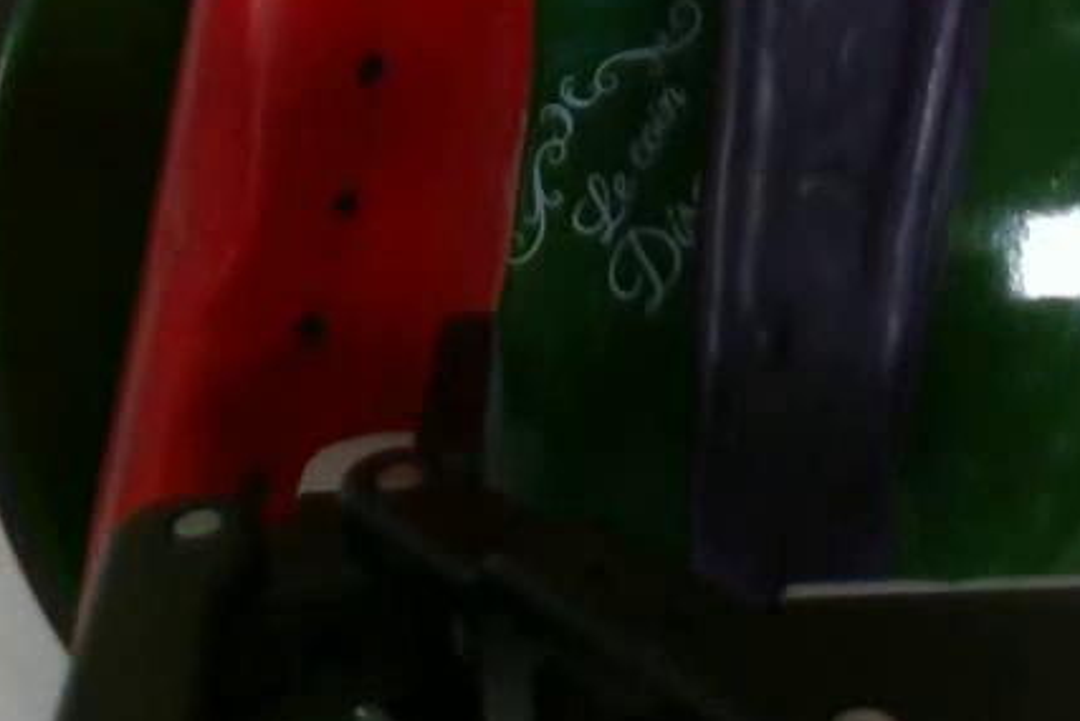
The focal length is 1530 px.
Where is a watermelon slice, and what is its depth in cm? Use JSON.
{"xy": [345, 125], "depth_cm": 20.0}
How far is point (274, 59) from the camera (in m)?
0.19
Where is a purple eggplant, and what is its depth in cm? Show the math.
Location: (856, 3)
Endpoints: (720, 112), (967, 141)
Apparent span = √((967 - 720)² + (141 - 112)²) = 249 px
Physical span ≈ 3.7 cm
Distance = focal length · physical span / apparent span = 1530 · 3.7 / 249 = 22.7 cm
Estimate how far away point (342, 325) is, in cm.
20.7
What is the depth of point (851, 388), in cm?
21.7
